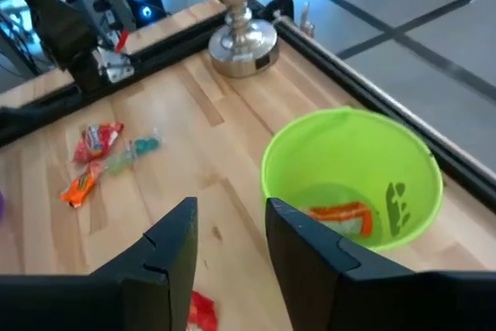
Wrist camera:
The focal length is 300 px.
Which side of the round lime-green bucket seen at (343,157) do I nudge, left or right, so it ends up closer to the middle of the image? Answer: Right.
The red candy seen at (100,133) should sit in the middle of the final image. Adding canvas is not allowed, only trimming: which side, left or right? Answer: Right.
